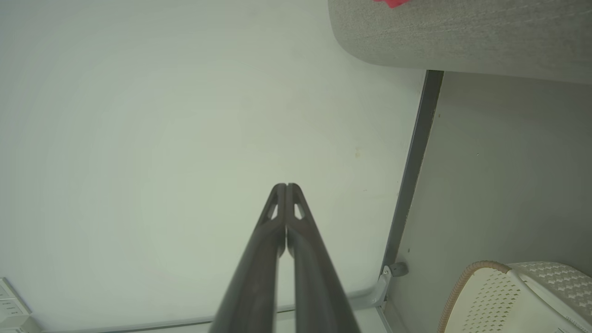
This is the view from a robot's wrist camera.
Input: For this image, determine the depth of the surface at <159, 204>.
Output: The surface at <159, 204> sits about 602 mm away.
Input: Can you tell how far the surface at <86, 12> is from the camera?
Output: I'd estimate 384 mm.
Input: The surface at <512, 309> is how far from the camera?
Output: About 395 mm from the camera.
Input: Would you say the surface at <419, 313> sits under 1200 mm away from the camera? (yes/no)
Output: yes
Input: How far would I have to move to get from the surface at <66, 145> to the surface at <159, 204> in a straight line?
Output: Somewhere around 236 mm.
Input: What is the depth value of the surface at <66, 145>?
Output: The camera is 484 mm from the surface at <66, 145>.
